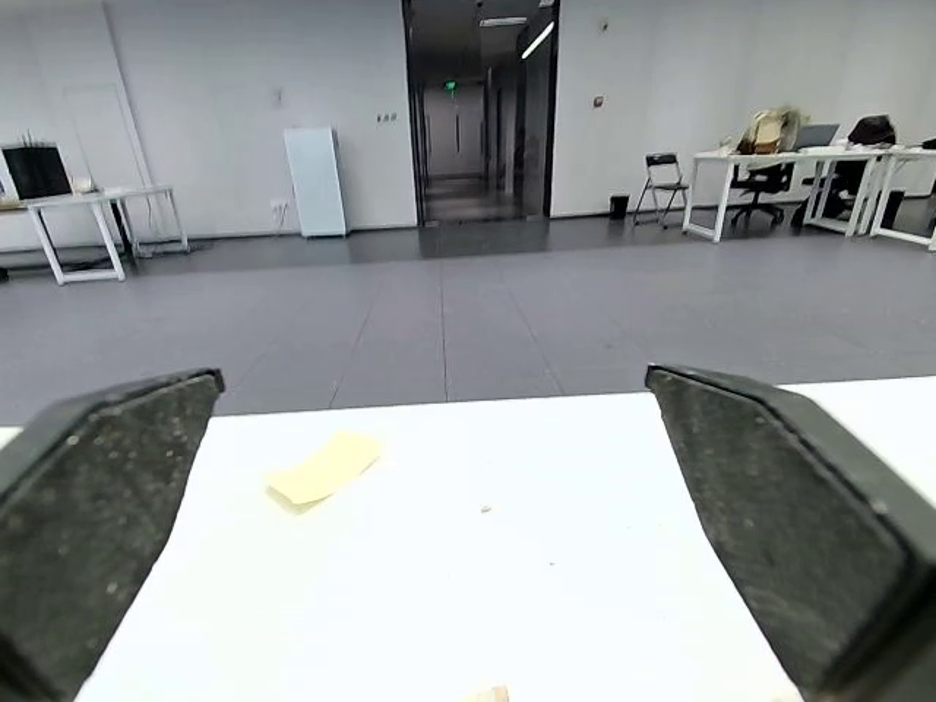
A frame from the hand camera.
Input: Longest visible extent of the yellow note at 348,454?
(A) 11.6cm
(B) 8.1cm
(C) 4.0cm
(D) 5.7cm
Output: B
Input: Distance of the yellow note at 348,454 from the lens?
(A) 62.9cm
(B) 20.3cm
(C) 11.5cm
(D) 35.7cm
Output: D
